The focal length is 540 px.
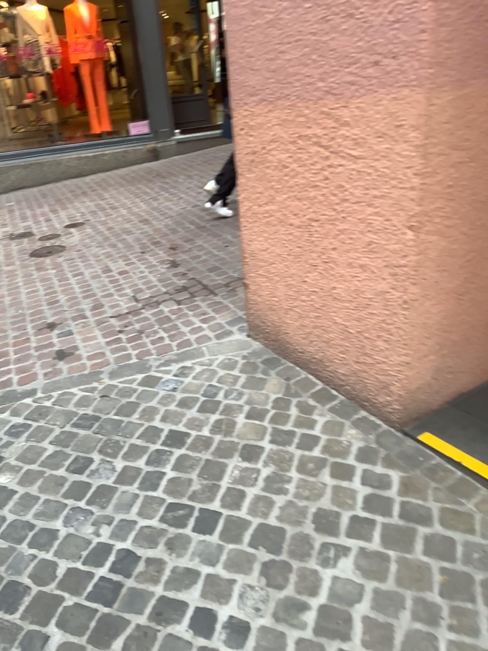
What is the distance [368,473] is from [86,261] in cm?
293

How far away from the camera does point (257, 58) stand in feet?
6.64

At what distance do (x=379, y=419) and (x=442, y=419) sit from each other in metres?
0.23

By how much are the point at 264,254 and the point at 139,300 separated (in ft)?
3.87

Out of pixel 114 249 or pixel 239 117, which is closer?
pixel 239 117

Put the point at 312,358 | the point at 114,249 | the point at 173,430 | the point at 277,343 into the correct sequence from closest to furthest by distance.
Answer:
the point at 173,430
the point at 312,358
the point at 277,343
the point at 114,249

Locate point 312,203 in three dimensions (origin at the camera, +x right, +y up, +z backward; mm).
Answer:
(260, 429, -2008)

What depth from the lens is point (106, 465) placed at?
200 centimetres

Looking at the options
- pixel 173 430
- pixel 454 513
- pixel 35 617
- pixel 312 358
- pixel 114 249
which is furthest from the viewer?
pixel 114 249

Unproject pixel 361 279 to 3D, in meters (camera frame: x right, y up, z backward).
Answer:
(0.42, 0.14, -1.92)

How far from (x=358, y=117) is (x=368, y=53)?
184 millimetres

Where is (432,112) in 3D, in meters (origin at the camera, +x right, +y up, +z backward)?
(0.55, 0.60, -1.56)

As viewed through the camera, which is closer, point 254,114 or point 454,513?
point 454,513

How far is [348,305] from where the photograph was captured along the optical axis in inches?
79.3

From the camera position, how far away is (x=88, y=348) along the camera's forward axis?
9.12 feet

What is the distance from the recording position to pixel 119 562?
163 cm

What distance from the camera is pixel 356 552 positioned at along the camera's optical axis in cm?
158

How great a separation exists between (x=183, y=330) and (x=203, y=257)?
3.77ft

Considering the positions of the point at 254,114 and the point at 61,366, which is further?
the point at 61,366

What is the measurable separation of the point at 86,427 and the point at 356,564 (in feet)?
3.92

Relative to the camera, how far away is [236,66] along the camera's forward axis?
214 centimetres

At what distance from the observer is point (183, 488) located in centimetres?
186

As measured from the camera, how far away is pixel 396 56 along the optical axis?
1.53m
